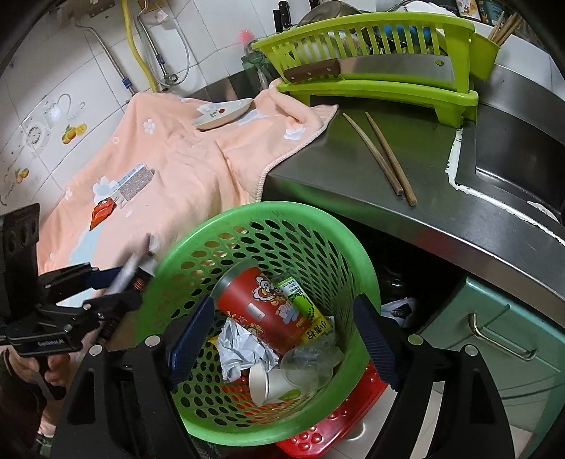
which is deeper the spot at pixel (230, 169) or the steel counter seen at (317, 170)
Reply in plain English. The spot at pixel (230, 169) is deeper.
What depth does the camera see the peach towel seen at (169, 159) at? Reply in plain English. 0.44 m or so.
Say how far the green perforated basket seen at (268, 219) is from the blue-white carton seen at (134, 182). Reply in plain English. Somewhere around 0.33 m.
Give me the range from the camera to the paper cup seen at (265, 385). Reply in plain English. 0.23 m, roughly.
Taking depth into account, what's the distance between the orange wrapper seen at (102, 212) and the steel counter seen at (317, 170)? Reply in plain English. The distance is about 0.51 m.
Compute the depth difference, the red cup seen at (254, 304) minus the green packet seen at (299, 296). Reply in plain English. -0.07 m.
